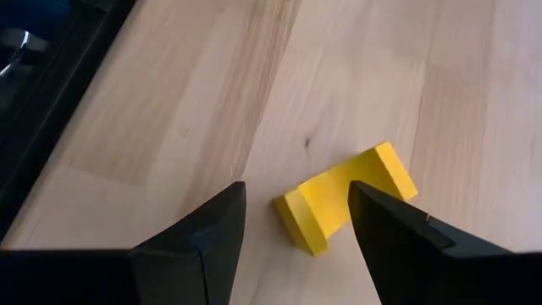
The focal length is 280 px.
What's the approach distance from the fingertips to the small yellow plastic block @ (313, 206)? 0.018 metres
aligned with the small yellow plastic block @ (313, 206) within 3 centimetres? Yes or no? yes
